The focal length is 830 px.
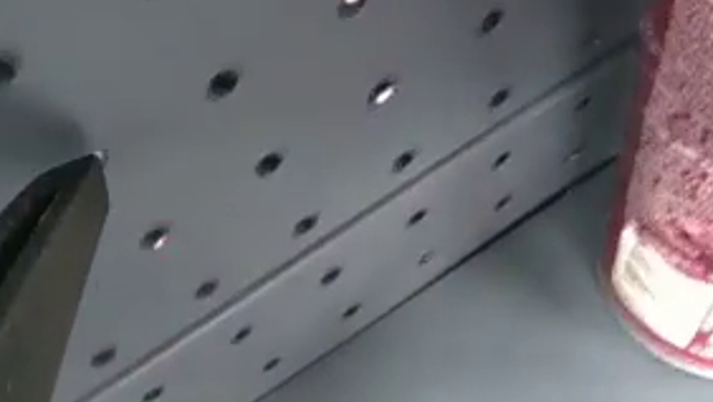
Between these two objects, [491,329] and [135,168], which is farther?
[491,329]

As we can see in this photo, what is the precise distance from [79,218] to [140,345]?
0.068 meters

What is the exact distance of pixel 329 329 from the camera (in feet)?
0.725

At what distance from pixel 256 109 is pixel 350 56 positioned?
0.020 m

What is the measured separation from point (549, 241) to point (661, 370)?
47mm

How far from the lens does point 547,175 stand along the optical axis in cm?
22.9

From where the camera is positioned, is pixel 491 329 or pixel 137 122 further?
pixel 491 329

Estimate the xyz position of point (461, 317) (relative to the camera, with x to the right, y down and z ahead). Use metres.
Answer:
(0.030, 0.033, 0.231)

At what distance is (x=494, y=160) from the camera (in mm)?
207

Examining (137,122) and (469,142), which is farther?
(469,142)

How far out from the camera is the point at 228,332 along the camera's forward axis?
19.4 centimetres

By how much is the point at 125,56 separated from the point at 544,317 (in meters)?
0.145

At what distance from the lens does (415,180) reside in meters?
0.194

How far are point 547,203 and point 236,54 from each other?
0.432ft

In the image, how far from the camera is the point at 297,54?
14.3 cm

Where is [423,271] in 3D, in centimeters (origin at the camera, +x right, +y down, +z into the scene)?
(1.9, 2.0, 22.7)

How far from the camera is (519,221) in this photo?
0.785ft

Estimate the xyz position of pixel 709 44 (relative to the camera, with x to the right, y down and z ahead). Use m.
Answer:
(0.058, -0.026, 0.135)

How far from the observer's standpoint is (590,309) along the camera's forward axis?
0.743ft

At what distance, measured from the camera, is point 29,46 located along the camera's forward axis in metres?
0.114

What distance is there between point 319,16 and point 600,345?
0.426 ft
